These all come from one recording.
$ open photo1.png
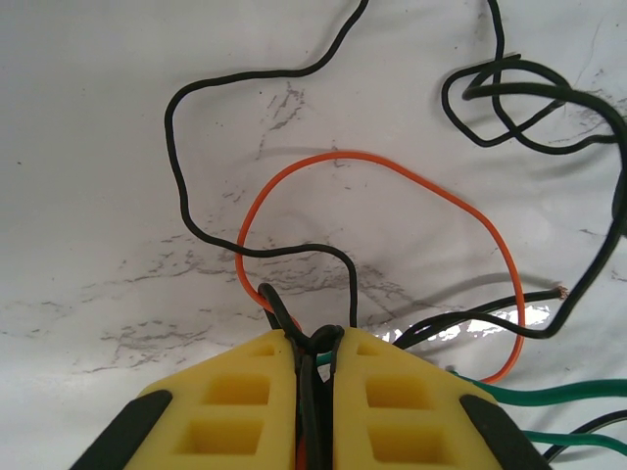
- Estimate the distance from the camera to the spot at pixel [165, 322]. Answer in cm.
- approximately 11.5 cm
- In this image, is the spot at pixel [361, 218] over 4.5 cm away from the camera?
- yes
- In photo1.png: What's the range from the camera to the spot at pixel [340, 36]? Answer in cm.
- approximately 10.0 cm
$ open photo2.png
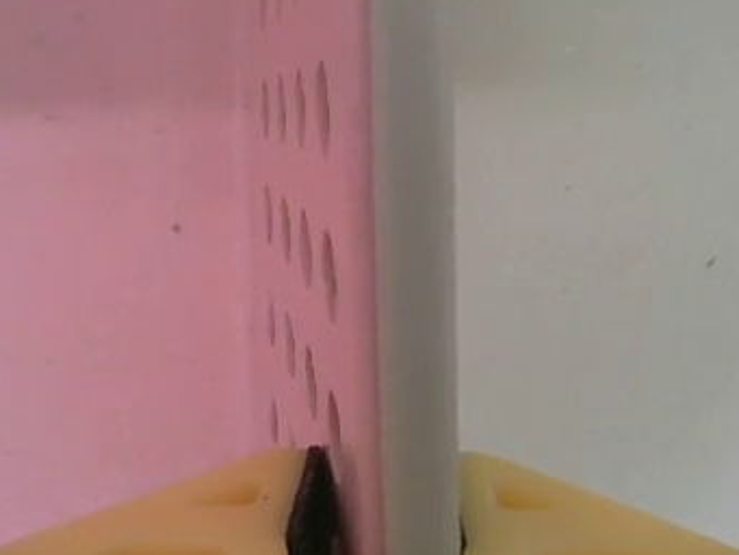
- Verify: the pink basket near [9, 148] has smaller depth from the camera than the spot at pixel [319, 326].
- no
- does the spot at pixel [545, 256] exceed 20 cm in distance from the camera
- no
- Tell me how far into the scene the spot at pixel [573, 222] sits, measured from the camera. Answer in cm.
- approximately 14.3 cm
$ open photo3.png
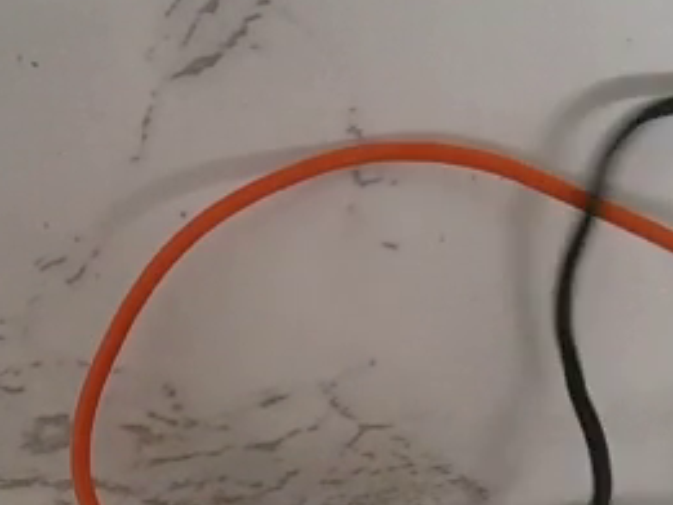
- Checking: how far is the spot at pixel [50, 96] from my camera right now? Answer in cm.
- approximately 9.8 cm
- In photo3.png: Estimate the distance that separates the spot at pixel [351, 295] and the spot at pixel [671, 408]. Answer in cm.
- approximately 3.6 cm
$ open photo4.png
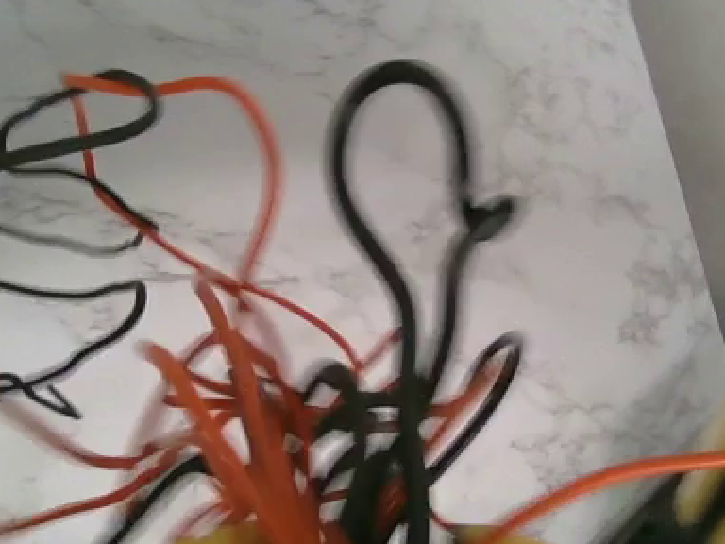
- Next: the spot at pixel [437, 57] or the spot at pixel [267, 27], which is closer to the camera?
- the spot at pixel [267, 27]
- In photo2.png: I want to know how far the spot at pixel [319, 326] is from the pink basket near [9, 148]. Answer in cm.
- approximately 7.1 cm
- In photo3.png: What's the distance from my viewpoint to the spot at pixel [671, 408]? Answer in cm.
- approximately 10.6 cm
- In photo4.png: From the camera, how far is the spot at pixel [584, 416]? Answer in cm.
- approximately 45.9 cm
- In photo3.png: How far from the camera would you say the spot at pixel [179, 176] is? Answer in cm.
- approximately 10.0 cm
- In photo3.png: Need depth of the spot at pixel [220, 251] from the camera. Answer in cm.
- approximately 10.0 cm
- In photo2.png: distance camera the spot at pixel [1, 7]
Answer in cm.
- approximately 12.4 cm
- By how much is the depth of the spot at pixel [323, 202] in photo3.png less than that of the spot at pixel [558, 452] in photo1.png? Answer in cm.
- 2.3 cm
